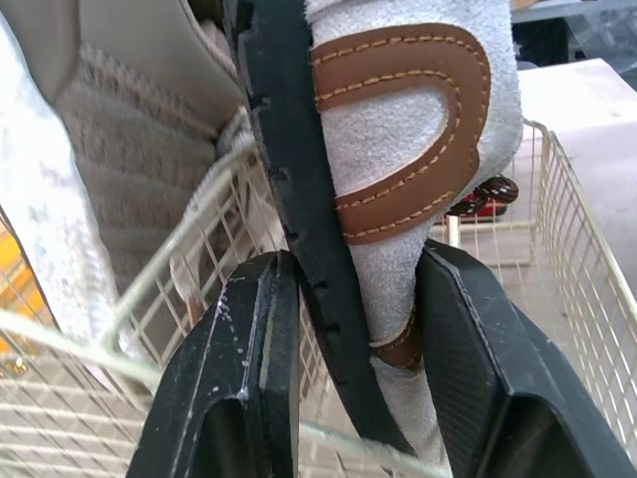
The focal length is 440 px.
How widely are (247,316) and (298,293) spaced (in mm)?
14

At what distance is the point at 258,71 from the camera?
0.211 ft

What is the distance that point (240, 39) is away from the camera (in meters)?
0.063

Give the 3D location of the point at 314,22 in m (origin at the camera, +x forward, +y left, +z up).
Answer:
(0.065, 0.001, 0.033)

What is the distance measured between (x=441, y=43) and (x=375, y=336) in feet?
0.177

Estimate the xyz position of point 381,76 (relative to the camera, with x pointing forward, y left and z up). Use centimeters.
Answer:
(6.7, -1.0, 2.5)

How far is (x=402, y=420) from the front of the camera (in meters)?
0.102

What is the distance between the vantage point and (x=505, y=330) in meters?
0.063

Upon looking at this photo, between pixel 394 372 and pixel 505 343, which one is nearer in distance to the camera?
pixel 505 343

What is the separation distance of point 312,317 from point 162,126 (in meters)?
0.077

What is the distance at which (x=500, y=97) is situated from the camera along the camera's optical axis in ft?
0.240

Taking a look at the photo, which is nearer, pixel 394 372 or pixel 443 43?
pixel 443 43

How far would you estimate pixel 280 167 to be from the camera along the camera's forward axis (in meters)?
0.071

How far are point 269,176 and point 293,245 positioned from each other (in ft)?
0.043

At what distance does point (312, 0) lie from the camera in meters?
0.064

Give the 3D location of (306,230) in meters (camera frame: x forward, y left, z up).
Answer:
(0.076, 0.002, 0.002)

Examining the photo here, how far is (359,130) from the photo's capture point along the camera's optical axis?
69 mm

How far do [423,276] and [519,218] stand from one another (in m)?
0.360

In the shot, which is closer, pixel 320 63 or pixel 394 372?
pixel 320 63

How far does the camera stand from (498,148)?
3.10 inches

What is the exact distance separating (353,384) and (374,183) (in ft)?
0.156
